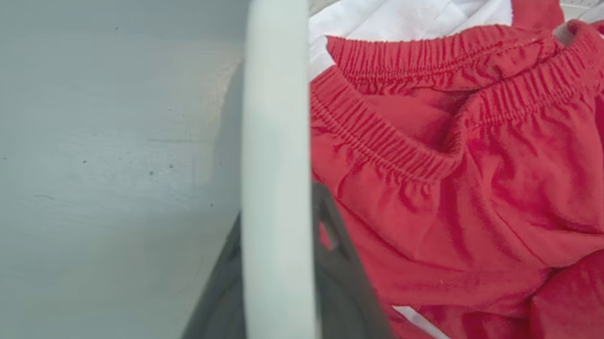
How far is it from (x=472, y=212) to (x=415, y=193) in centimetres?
3.1

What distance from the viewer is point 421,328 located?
8.30 inches

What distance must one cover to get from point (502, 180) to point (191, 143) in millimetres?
148

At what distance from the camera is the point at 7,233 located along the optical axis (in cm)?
19.8

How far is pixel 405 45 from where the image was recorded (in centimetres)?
19.6

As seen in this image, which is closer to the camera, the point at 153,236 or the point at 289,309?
the point at 289,309

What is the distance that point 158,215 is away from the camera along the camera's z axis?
0.709ft

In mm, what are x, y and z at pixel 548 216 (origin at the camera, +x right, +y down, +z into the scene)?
(112, 22, 197)

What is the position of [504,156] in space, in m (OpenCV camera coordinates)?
(0.089, -0.006, 0.192)

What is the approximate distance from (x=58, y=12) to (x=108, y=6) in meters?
0.023

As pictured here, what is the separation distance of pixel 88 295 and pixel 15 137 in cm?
8.5

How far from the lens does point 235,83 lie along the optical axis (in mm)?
222

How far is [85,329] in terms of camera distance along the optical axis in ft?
0.685

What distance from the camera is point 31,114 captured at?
0.200 m

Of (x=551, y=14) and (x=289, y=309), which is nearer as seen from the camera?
(x=289, y=309)

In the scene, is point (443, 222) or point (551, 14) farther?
point (551, 14)

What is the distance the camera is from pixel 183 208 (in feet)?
0.720

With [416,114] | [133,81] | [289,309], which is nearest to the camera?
[289,309]

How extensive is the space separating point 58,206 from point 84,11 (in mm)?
95

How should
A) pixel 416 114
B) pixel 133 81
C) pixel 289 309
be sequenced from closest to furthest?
pixel 289 309
pixel 416 114
pixel 133 81

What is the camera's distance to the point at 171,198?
21.8cm

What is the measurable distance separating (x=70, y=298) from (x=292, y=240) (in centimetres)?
18.3

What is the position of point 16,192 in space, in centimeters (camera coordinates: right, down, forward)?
(-13.7, 1.1, 19.9)
